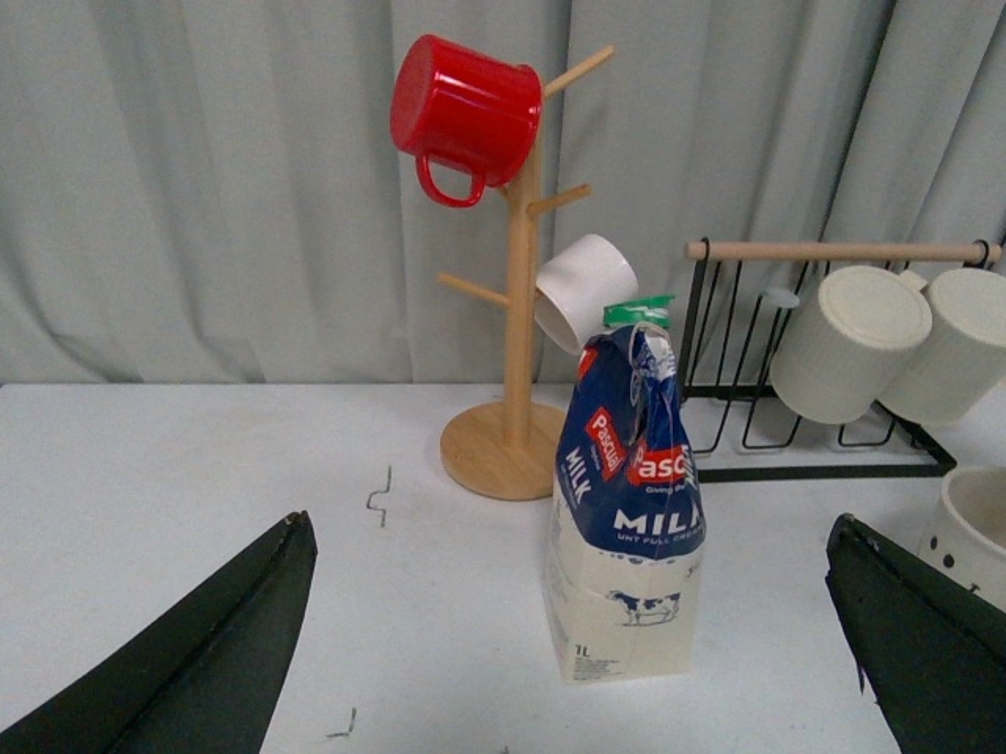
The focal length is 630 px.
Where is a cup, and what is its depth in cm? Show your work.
Location: (466, 109)
Edges: (391, 104), (529, 149)
Size in pixels = sqrt((529 - 391)^2 + (149 - 104)^2) = 145 px
Physical size: about 8.8 cm
Distance from the camera = focal length * physical size / size in pixels = 630 * 8.8 / 145 = 38.2 cm
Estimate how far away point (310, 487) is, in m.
0.50
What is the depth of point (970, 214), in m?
0.53
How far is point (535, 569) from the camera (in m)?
0.43
